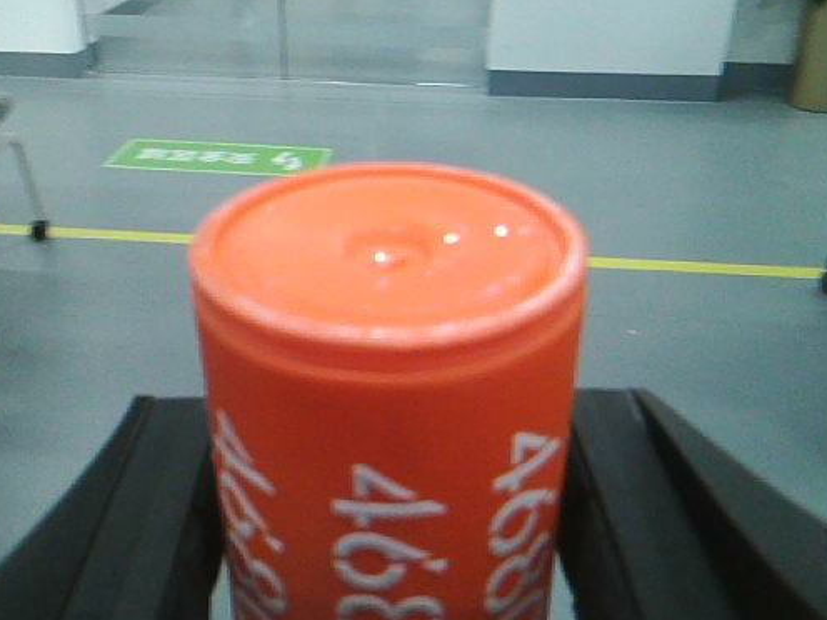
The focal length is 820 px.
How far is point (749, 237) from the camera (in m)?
2.357
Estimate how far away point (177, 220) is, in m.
2.444
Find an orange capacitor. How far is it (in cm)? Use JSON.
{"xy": [389, 399], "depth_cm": 7.6}
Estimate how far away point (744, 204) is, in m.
2.563
